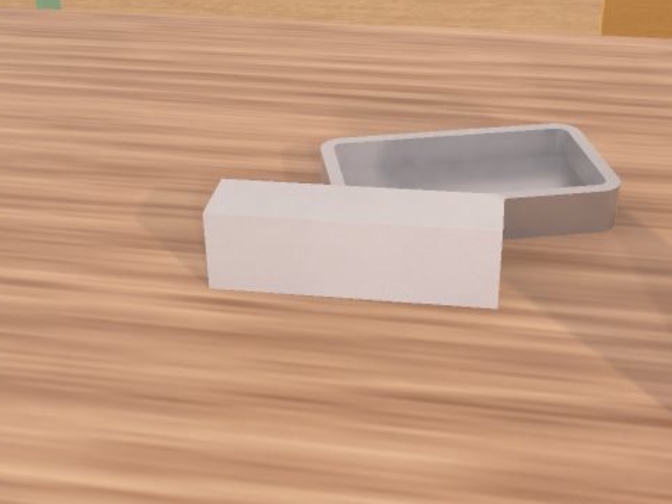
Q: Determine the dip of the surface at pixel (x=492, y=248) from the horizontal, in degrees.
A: 90
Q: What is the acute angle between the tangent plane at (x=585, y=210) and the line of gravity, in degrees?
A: 0
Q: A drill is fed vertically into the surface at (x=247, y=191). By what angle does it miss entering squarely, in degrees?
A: 0
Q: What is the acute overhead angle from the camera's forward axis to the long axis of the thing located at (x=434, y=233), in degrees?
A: 81
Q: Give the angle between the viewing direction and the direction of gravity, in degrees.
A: 60
